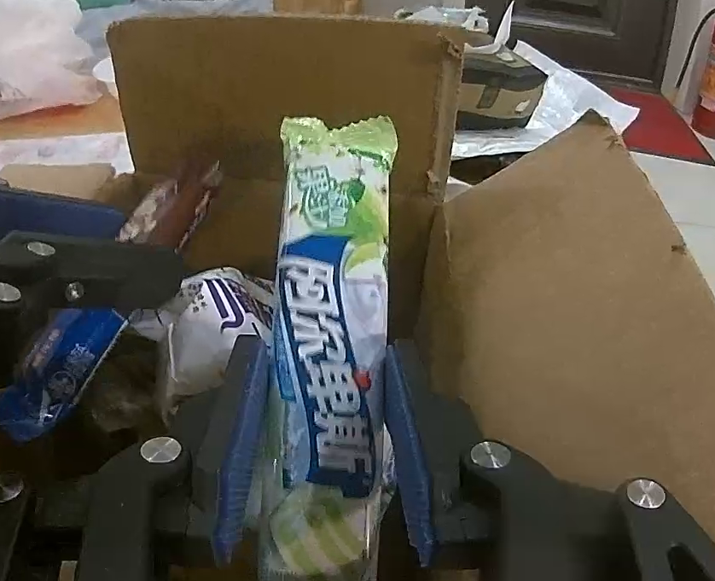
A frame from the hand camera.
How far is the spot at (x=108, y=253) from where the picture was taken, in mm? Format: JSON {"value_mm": 127}
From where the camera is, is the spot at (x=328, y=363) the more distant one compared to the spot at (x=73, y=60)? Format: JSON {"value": false}
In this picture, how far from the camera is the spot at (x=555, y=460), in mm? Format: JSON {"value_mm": 99}
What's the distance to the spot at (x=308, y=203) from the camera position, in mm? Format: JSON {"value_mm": 139}
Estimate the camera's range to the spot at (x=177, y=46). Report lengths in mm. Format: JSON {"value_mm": 168}
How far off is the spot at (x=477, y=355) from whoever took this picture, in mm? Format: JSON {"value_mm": 137}
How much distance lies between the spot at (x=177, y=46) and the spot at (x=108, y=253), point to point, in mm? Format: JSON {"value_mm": 89}
